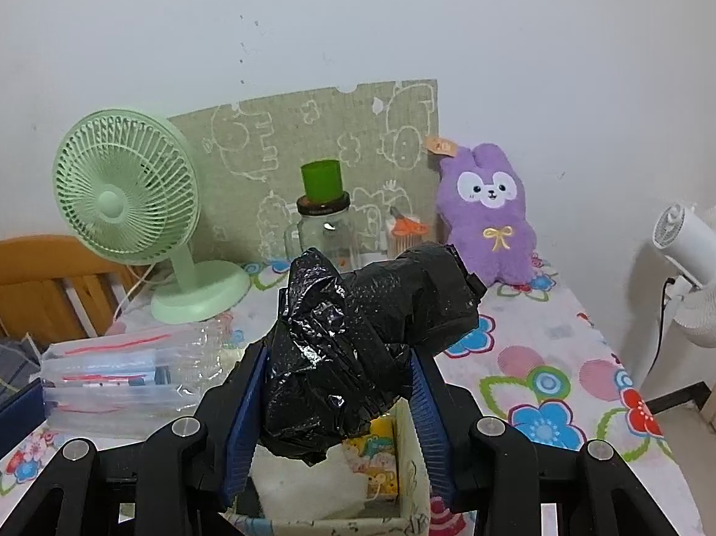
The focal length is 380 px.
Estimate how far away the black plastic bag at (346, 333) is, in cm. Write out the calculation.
Actual size ≈ 5.0 cm
Edge pixels: (289, 278), (409, 395)
Size in the image = √((409 − 289)² + (395 − 278)²) = 168 px
Depth = focal length × actual size / size in the image = 380 × 5.0 / 168 = 11.3 cm
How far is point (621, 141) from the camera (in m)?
0.52
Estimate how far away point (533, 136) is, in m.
0.54
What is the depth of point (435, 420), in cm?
8.1
